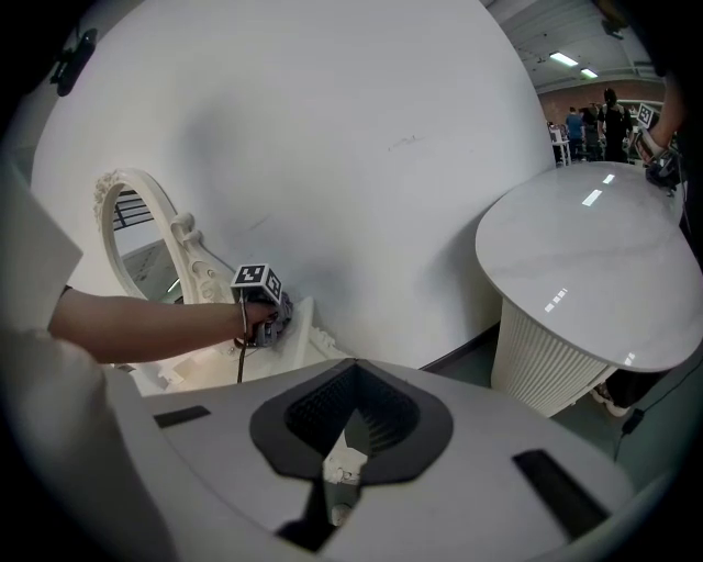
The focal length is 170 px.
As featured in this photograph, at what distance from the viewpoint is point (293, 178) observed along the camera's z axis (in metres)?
0.374

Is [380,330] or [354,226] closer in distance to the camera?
[354,226]

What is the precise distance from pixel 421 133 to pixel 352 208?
0.972 feet

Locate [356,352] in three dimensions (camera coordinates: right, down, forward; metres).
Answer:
(0.005, 0.317, 0.678)

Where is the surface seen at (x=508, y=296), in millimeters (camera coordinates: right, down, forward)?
(240, 28, 207)

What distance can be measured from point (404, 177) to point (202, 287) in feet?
2.249

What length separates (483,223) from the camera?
39.4 cm

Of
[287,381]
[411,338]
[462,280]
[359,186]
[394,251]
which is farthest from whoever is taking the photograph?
[411,338]

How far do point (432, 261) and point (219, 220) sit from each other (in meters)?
0.679

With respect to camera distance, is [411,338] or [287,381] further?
[411,338]

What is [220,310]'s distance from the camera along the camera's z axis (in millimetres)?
238

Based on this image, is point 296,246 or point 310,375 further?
point 296,246

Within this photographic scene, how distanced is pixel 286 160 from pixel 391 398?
1.619ft

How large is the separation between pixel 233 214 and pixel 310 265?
0.265 m

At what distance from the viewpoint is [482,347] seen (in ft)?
2.635

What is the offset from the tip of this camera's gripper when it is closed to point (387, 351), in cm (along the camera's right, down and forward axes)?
(15.1, 27.6, 60.1)

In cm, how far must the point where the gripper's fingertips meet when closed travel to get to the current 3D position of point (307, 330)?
32.7

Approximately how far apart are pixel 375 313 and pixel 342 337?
0.163 m

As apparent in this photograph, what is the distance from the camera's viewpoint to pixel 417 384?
0.072 m

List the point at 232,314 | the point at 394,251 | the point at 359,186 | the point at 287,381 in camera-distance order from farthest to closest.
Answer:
1. the point at 394,251
2. the point at 359,186
3. the point at 232,314
4. the point at 287,381

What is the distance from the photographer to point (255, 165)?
340 mm

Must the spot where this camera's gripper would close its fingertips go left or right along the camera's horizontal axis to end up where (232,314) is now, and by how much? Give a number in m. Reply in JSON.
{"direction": "left", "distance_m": 0.210}

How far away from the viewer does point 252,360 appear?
374 millimetres

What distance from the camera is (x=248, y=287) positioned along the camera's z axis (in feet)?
0.901

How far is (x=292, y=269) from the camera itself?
48.1 cm

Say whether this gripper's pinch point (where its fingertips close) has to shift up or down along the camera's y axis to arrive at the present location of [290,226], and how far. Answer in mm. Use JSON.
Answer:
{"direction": "up", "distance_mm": 197}

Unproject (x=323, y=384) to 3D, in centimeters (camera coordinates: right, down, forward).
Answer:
(-1.6, 5.4, 7.6)
